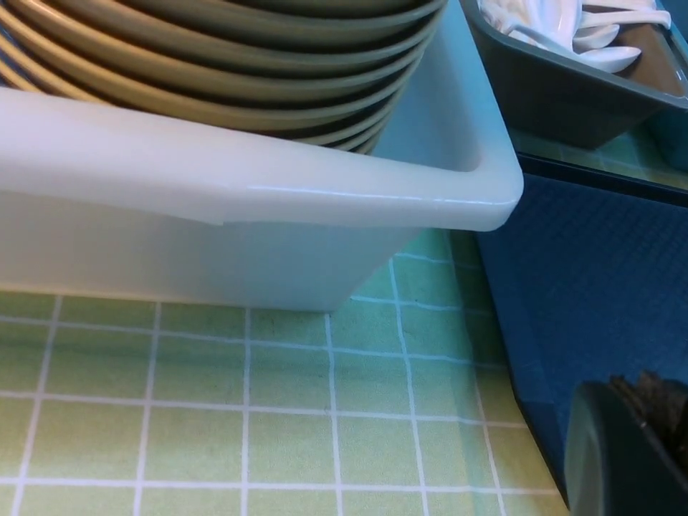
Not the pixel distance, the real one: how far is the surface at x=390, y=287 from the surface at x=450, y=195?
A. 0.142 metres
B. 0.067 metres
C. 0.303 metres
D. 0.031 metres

A

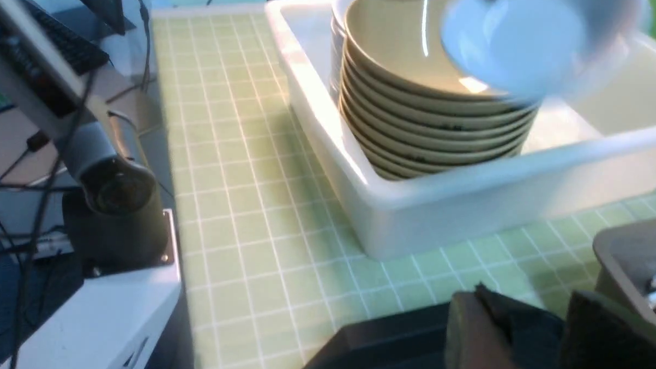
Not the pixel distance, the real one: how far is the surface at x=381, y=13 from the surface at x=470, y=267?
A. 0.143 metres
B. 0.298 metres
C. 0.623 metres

B

